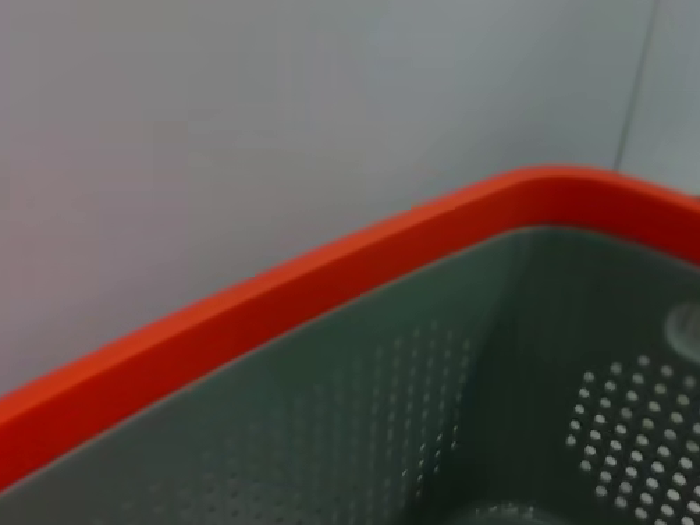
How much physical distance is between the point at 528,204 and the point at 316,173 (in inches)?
3.57

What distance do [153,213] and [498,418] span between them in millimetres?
206

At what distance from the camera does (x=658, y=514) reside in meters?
0.389

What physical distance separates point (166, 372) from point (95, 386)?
0.023 m

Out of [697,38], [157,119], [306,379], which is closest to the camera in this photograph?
[157,119]

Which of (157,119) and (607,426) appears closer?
(157,119)

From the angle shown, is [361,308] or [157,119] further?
[361,308]

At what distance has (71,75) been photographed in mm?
240

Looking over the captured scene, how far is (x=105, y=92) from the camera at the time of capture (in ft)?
0.818

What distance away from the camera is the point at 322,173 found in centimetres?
32.7

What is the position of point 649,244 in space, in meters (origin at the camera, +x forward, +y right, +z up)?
(0.343, 0.121, 0.007)

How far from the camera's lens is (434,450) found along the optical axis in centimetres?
39.4

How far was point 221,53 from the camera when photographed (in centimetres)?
27.2

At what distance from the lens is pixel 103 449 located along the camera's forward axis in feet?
0.823

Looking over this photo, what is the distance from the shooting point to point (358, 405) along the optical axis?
336 mm

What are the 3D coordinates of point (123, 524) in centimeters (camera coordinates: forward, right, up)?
(27.0, -7.2, -8.3)

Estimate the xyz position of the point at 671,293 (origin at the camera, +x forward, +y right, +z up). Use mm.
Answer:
(345, 131, -13)

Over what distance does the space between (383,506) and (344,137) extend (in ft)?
0.560

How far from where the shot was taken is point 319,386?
313mm

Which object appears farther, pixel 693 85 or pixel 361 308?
pixel 693 85

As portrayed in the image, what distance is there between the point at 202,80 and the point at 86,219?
57 mm

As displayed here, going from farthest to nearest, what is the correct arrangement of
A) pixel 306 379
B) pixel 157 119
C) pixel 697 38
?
pixel 697 38
pixel 306 379
pixel 157 119

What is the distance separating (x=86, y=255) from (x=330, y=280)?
8.0 centimetres
